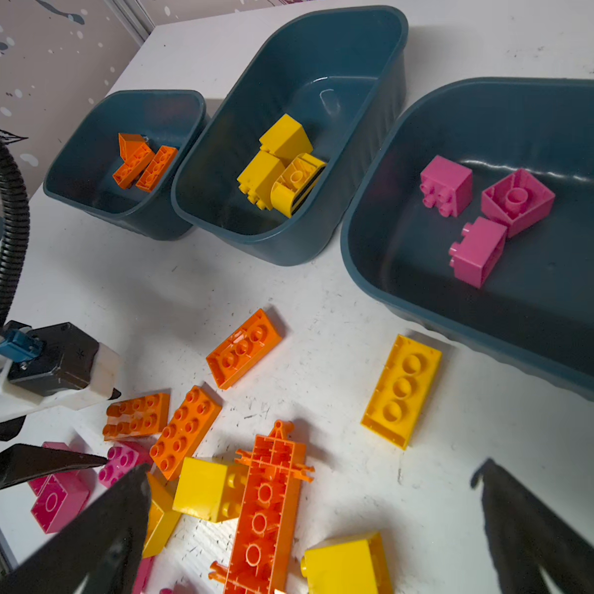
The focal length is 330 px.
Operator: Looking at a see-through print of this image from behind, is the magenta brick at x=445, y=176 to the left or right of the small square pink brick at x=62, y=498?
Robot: Left
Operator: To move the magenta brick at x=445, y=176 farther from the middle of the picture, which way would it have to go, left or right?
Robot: Right
